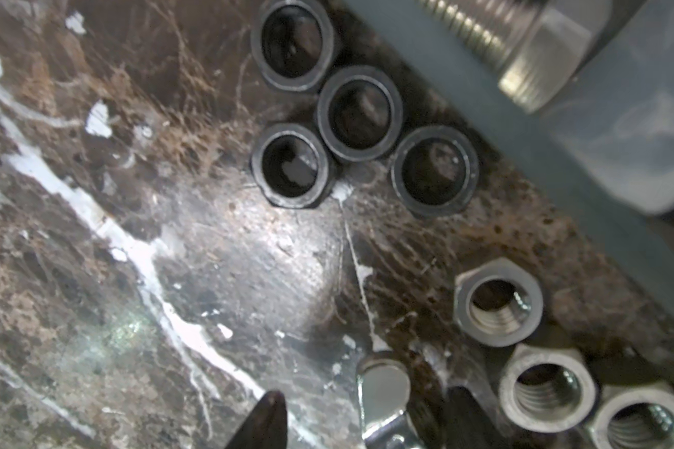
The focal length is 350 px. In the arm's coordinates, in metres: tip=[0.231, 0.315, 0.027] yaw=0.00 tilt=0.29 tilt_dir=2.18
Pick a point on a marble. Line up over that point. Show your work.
Marble: at (101, 294)
Where the gripper would land: (363, 408)
Offset right in the image ≈ -0.095 m
Offset up in the image ≈ 0.017 m
Image right, in the arm's axes = (cos(yaw), sin(yaw)) = (cos(0.00), sin(0.00)) = (1.000, 0.000)
Image up, in the arm's axes = (-sin(yaw), cos(yaw)) = (0.000, 1.000)
Move = offset right × image right + offset up × image up = -0.095 × (1.000, 0.000) + 0.017 × (0.000, 1.000) = (-0.095, 0.017) m
Target = tip + move = (0.231, 0.315) + (-0.095, 0.017) = (0.136, 0.332) m
Length of the move = √((-0.095)² + 0.017²) = 0.097 m
Lined up before the move (within 0.02 m)? 0.097 ≥ 0.02, so no
